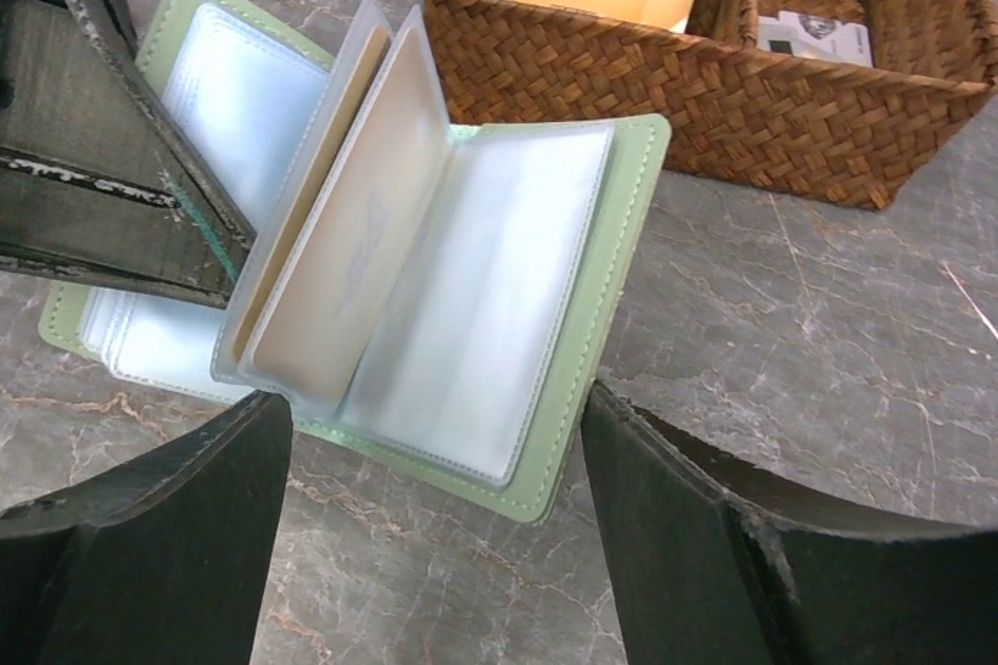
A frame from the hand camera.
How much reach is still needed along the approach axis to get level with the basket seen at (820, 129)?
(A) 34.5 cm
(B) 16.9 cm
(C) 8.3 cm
B
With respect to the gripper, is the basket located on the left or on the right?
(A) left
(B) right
B
